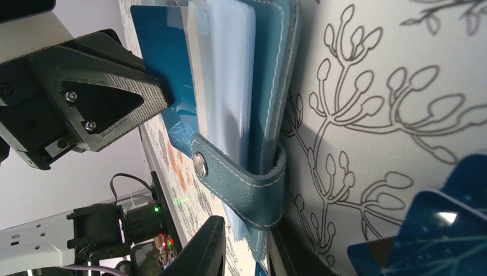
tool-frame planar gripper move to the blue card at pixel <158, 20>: 0.043 metres left, 0.073 metres up
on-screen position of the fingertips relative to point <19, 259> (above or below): above
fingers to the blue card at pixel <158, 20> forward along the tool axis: 0.053 metres
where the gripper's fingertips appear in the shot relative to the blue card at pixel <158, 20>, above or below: below
